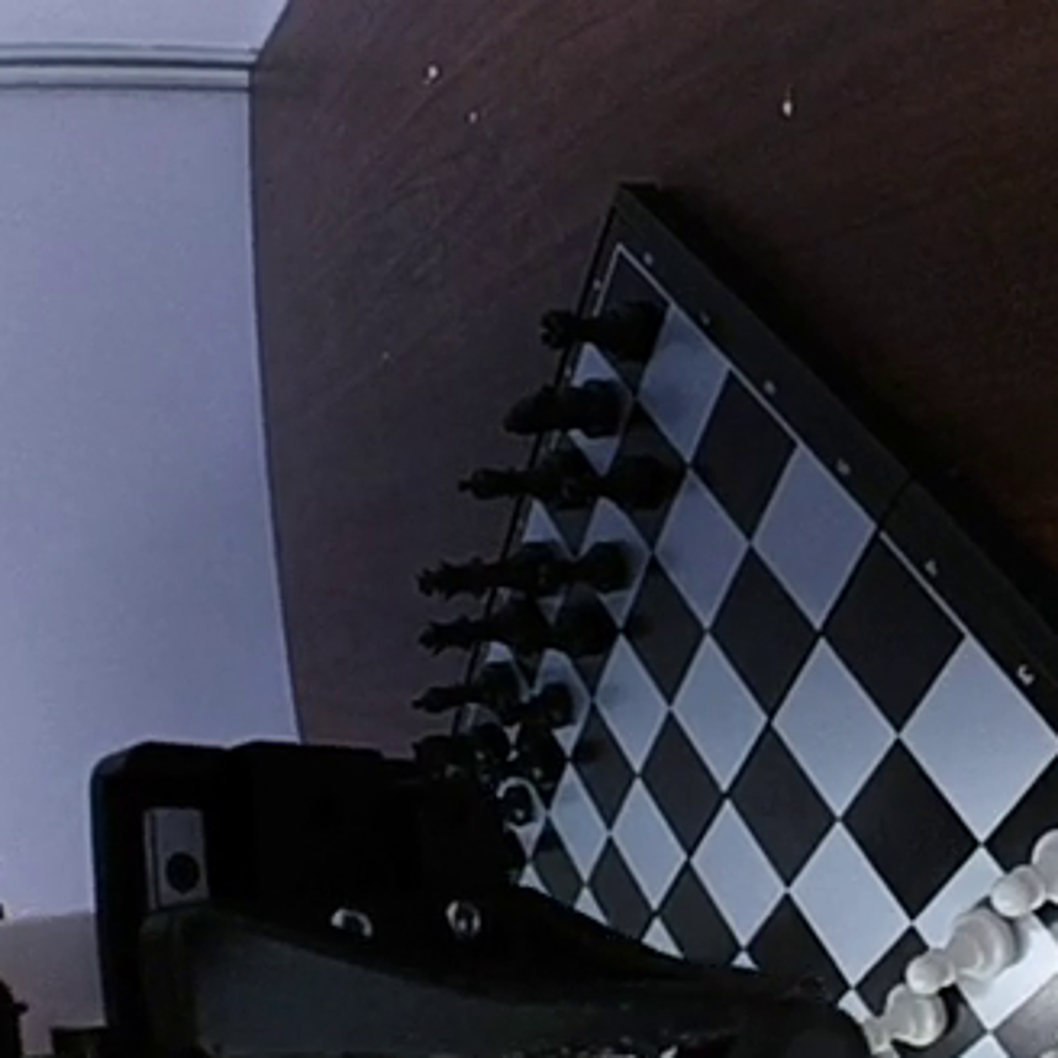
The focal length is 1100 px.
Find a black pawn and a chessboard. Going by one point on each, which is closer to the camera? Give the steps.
Black pawn: at (562, 408), depth ≈ 31.6 cm
Chessboard: at (798, 711), depth ≈ 26.4 cm
Comparison: 26.4 < 31.6
Closer to the camera: chessboard
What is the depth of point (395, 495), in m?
0.529
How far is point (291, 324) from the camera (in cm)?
67.5
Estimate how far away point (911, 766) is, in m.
0.234
